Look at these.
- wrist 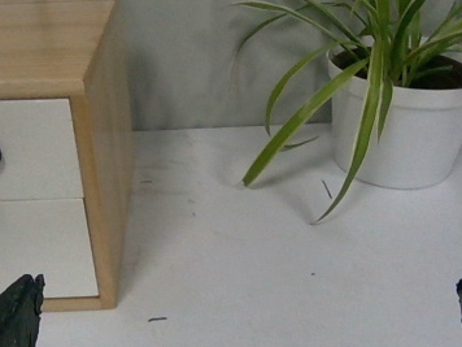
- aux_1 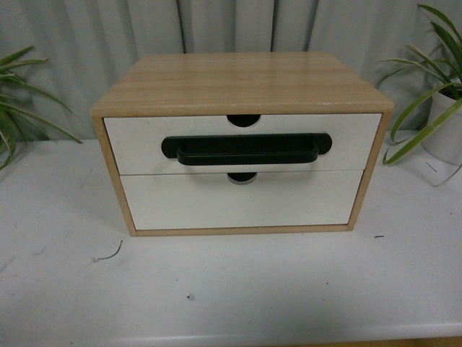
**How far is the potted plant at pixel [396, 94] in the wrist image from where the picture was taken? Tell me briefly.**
Maybe 21.0 inches.

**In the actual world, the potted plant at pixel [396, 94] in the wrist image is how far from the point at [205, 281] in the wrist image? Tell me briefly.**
approx 10.5 inches

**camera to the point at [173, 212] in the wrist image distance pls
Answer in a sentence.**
It's about 22.1 inches away.

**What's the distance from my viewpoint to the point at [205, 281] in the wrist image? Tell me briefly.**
Looks like 18.7 inches.

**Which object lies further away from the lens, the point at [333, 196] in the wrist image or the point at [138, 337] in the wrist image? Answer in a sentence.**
It would be the point at [333, 196] in the wrist image.

